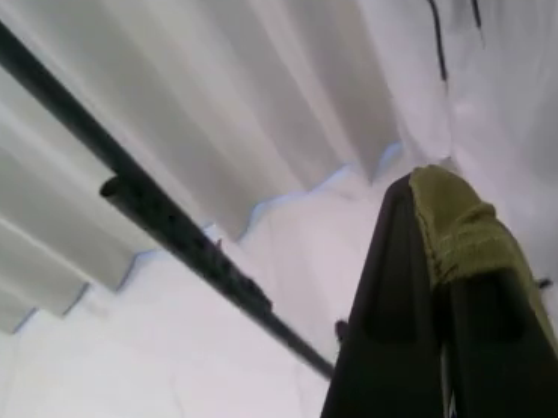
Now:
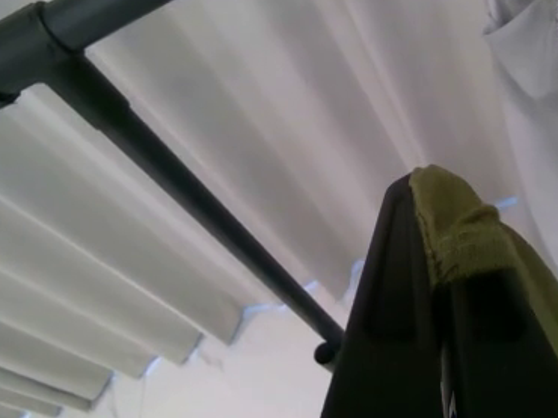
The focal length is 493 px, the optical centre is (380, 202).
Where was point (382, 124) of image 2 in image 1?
[272, 41]
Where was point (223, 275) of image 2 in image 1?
[108, 215]
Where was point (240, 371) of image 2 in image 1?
[127, 321]
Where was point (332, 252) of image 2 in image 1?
[229, 191]
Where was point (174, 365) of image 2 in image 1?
[55, 318]
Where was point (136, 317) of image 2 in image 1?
[4, 259]
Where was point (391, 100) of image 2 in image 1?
[277, 10]
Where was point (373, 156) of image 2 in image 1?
[265, 79]
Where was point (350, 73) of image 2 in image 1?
out of view
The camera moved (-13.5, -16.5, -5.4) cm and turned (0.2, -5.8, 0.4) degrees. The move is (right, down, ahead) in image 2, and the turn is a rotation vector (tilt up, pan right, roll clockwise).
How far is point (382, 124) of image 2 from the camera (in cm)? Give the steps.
In image 1: (272, 41)
Lens distortion: small
Without the rotation = (272, 41) rotated by (-0.2, 5.8, -0.4) degrees = (322, 46)
Parallax in y = 46 − 124 = -78 px
Pixels from centre = 46 − 202 = -156 px
Depth = (focal length × move down − pixels from centre × move ahead) ÷ parallax = (493 × (-16.5) − (-156) × (-5.4)) ÷ (-78) = (-8134.5 − 842.4) ÷ (-78) = -8976.9 ÷ (-78) = 115.1 cm
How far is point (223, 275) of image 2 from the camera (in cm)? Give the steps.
In image 1: (108, 215)
Lens distortion: small
Without the rotation = (108, 215) rotated by (-0.2, 5.8, -0.4) degrees = (170, 218)
Parallax in y = 218 − 275 = -57 px
Pixels from centre = 218 − 202 = 16 px
Depth = (focal length × move down − pixels from centre × move ahead) ÷ parallax = (493 × (-16.5) − 16 × (-5.4)) ÷ (-57) = (-8134.5 − (-86.4)) ÷ (-57) = -8048.1 ÷ (-57) = 141.2 cm
